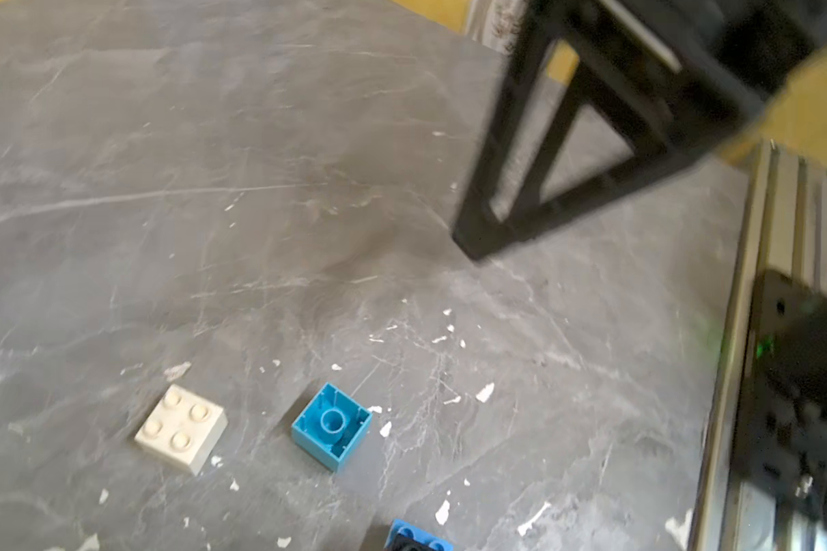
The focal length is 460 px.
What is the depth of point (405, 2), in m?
0.604
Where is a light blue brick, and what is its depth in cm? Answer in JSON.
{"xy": [331, 427], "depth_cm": 25.3}
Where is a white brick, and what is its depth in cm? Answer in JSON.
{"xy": [179, 430], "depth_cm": 23.3}
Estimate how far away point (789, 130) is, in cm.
49.8
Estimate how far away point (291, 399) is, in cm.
27.1
